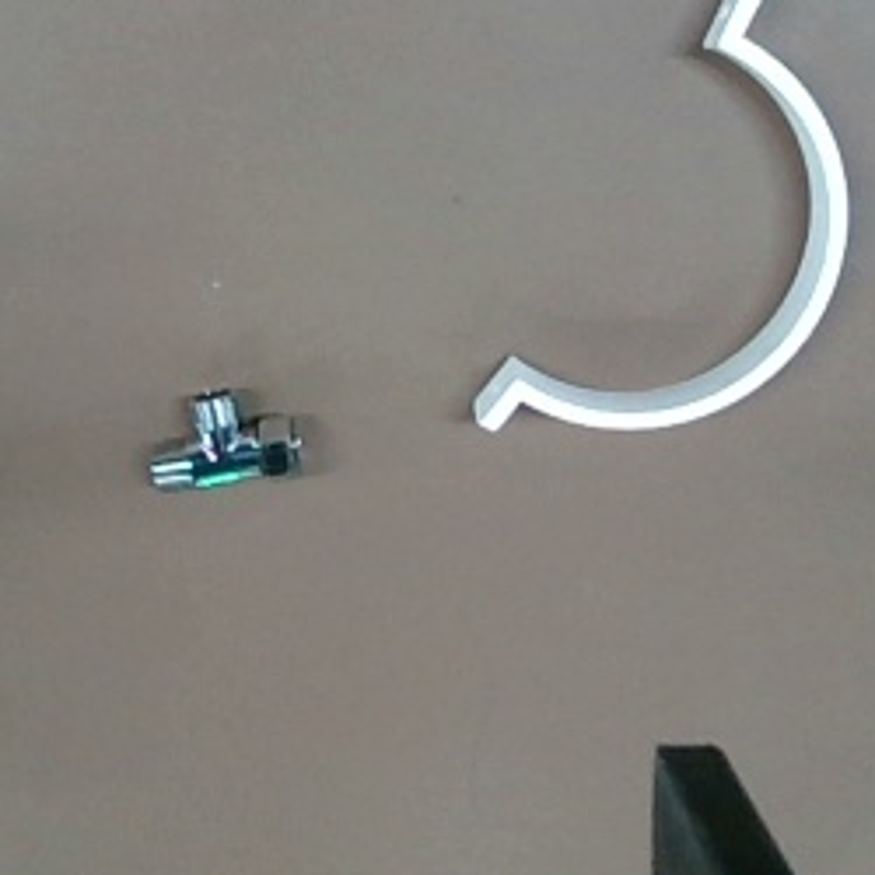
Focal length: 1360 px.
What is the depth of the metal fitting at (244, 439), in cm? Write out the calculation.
Actual span ~ 5.0 cm
Edge pixels: (180, 439), (299, 439)
Span in the image = 299 - 180 = 119 px
Distance = focal length * actual span / span in the image = 1360 * 5.0 / 119 = 57.1 cm
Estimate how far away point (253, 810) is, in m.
0.584
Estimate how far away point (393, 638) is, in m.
0.568
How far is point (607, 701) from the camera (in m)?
0.573
